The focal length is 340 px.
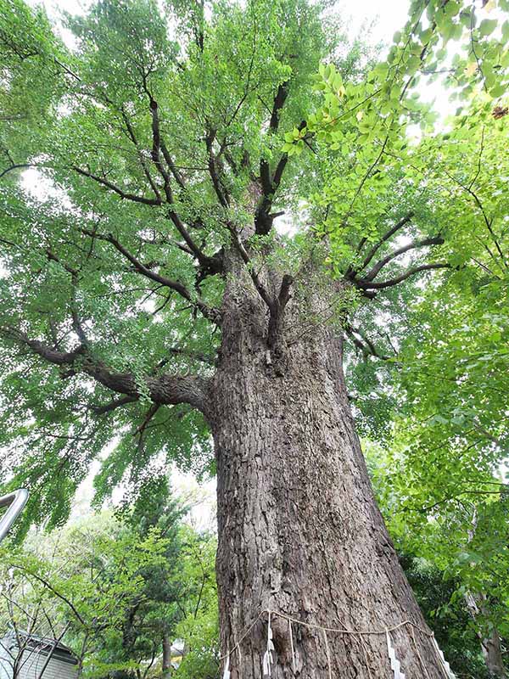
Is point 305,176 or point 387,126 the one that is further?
point 305,176

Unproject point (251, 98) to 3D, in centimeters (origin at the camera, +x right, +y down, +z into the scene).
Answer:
(-3, -238, 332)

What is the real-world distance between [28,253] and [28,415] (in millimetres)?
2247

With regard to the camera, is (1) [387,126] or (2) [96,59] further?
(2) [96,59]

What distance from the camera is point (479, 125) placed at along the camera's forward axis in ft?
9.25

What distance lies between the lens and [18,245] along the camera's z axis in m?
2.95

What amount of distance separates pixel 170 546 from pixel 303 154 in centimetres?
1016

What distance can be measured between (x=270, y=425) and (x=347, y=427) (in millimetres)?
558

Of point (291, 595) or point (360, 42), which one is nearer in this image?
point (291, 595)

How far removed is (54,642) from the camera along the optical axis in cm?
516

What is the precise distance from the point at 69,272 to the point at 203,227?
1.56 metres

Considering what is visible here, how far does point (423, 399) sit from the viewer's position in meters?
3.35

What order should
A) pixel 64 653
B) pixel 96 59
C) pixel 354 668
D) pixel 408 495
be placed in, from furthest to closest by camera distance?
1. pixel 64 653
2. pixel 408 495
3. pixel 96 59
4. pixel 354 668

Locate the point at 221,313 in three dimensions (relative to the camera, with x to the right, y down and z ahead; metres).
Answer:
(-0.35, -0.28, 3.65)

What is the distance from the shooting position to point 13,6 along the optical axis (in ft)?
9.58

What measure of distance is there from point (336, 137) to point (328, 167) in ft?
5.63

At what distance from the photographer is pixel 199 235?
4.14 m

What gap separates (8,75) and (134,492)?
5.36 metres

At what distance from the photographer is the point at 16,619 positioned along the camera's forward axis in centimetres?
535

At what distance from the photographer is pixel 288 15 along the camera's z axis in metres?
4.58

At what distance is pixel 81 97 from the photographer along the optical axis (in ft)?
11.7

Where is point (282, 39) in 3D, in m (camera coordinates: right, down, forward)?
(0.32, -3.45, 3.88)

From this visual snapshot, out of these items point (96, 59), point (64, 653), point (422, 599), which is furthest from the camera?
point (64, 653)
